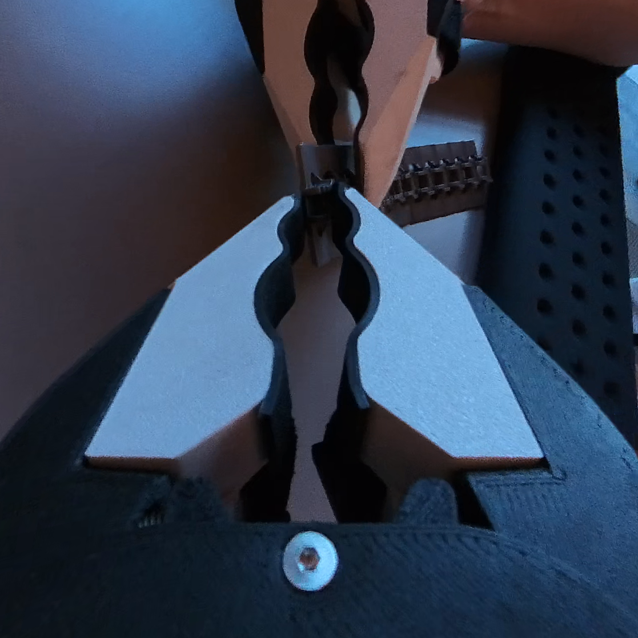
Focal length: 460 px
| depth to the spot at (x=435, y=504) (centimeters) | 6.3 |
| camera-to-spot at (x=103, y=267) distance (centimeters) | 16.4 |
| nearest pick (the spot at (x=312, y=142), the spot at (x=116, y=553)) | spot at (x=116, y=553) |
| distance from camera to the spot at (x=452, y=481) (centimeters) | 6.7 |
